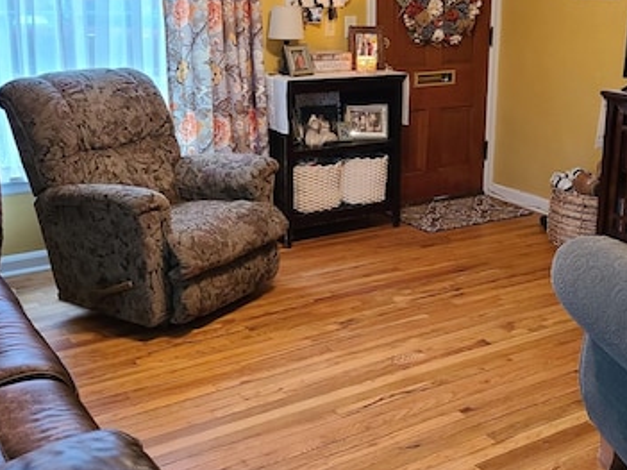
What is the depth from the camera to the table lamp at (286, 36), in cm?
435.2
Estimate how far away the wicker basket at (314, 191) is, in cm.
450.8
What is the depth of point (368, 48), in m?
4.72
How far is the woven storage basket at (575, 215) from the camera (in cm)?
449.6
